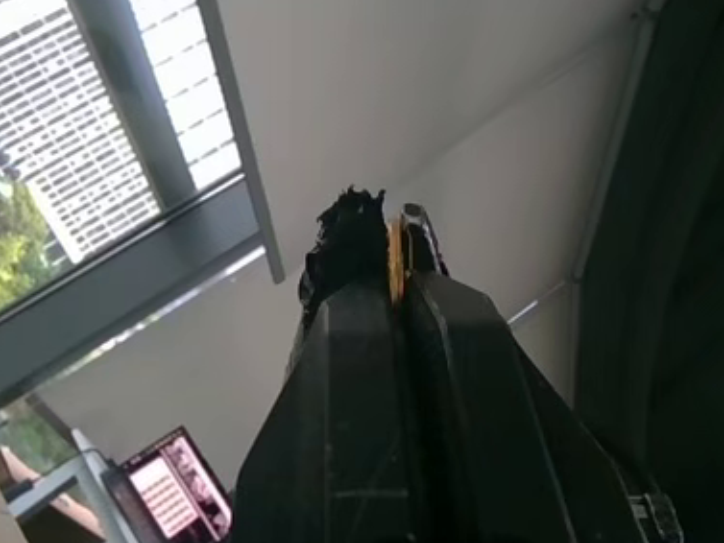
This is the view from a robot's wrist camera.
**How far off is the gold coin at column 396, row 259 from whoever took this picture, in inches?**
4.0

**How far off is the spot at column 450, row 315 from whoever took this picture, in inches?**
3.2

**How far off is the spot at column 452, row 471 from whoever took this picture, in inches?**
2.6

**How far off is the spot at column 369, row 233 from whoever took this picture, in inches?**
4.1

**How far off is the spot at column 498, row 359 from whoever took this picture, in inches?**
2.9

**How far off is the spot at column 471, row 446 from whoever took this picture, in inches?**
2.6

